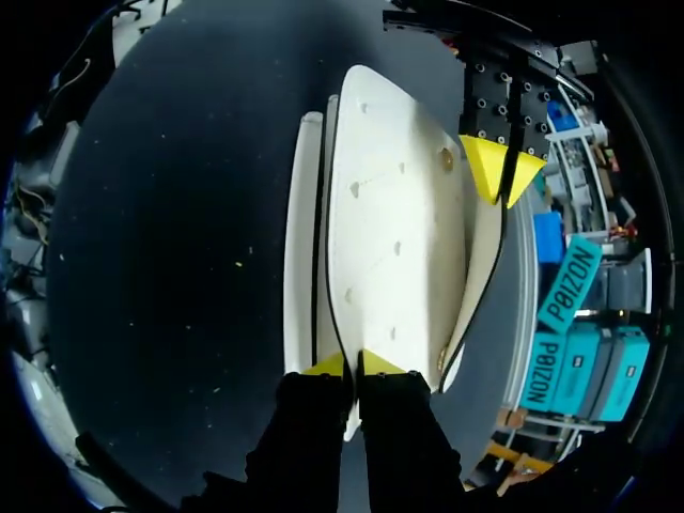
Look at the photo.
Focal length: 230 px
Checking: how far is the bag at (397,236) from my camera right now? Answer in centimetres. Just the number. 12.6
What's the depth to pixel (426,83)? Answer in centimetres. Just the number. 24.0
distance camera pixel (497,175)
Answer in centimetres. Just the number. 10.6
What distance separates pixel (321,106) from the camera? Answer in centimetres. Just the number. 14.2
